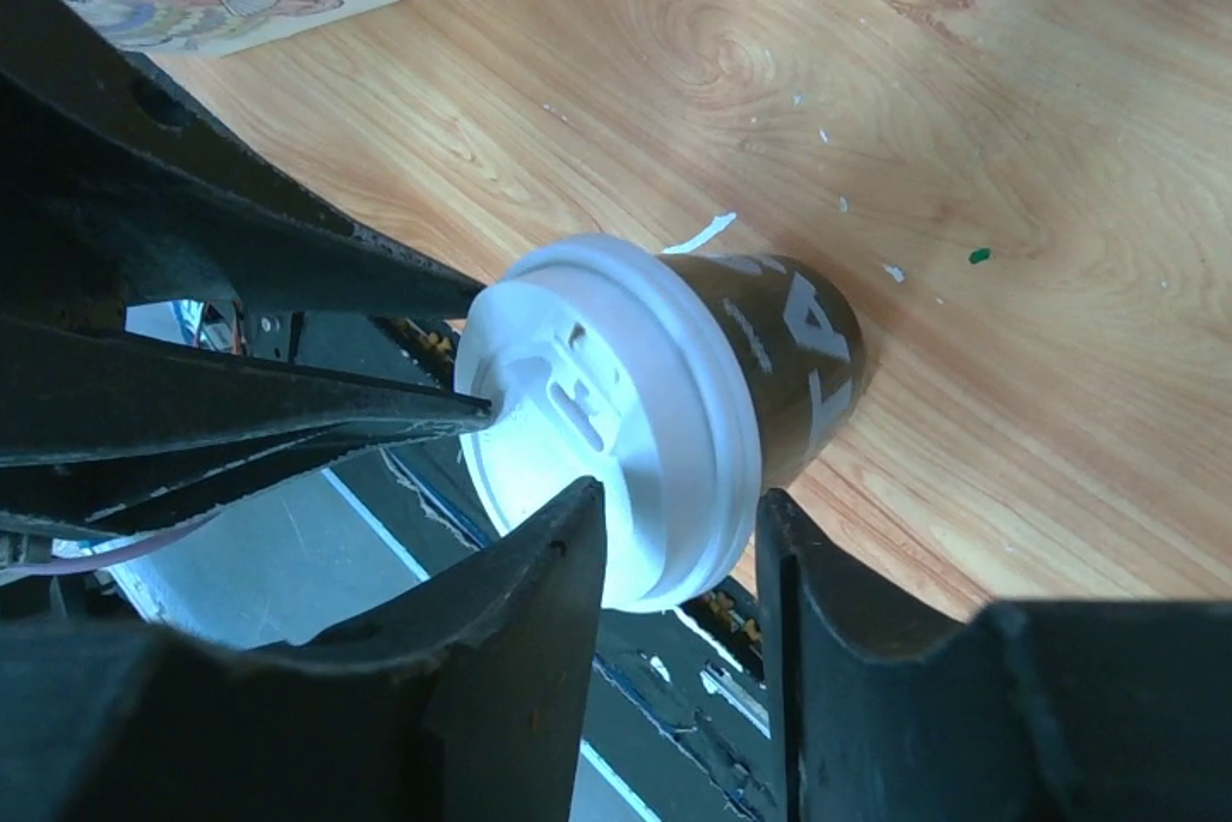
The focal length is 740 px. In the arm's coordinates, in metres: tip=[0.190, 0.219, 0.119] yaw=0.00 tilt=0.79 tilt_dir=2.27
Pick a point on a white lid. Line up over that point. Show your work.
White lid: pixel (596, 355)
Where the gripper would land: (678, 495)
Offset right in the image ≈ -0.016 m
Offset up in the image ≈ 0.028 m
Image right, in the arm's axes = (cos(yaw), sin(yaw)) = (cos(0.00), sin(0.00)) = (1.000, 0.000)
Image up, in the arm's axes = (-sin(yaw), cos(yaw)) = (0.000, 1.000)
Move = offset right · image right + offset up · image up = -0.016 · (1.000, 0.000) + 0.028 · (0.000, 1.000) = (-0.016, 0.028) m
Goal = tip + move = (0.190, 0.219) + (-0.016, 0.028) = (0.174, 0.247) m
Length of the move = √((-0.016)² + 0.028²) = 0.032 m
Lined up before the move (within 0.02 m)? 0.032 ≥ 0.02, so no
